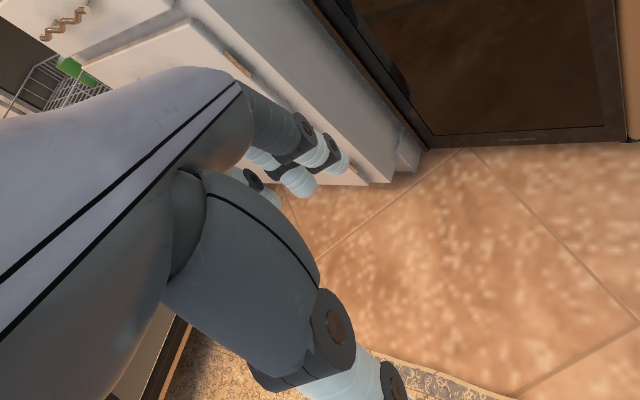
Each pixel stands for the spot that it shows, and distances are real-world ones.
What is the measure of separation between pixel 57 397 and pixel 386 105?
918 mm

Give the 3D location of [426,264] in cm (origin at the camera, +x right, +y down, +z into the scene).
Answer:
(24.5, 14.9, 95.9)

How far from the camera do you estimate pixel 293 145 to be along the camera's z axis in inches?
6.19

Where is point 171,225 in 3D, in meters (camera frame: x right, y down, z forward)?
(-0.025, 0.004, 0.071)

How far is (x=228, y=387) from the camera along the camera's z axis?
1.14m

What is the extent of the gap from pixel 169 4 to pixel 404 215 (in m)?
0.70

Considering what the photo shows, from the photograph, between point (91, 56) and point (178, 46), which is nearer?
point (178, 46)

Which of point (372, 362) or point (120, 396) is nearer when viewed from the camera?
point (372, 362)

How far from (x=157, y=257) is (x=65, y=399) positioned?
0.071 ft

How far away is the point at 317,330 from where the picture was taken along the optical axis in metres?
0.09

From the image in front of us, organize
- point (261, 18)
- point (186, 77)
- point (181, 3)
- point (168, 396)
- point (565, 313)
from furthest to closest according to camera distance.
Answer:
1. point (168, 396)
2. point (565, 313)
3. point (261, 18)
4. point (181, 3)
5. point (186, 77)

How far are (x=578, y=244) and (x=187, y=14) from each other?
2.636ft

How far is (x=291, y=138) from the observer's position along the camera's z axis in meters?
0.15

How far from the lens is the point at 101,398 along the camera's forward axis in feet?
0.20

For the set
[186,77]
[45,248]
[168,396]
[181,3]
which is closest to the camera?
[45,248]

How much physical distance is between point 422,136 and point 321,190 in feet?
1.21

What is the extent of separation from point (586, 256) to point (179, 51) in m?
0.82

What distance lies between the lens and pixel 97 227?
0.06m

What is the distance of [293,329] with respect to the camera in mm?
88

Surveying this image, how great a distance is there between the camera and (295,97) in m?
0.77

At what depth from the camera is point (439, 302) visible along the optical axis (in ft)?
2.97

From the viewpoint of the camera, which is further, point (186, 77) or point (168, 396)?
point (168, 396)

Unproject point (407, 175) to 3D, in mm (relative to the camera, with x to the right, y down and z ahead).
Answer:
(230, -64, 1096)
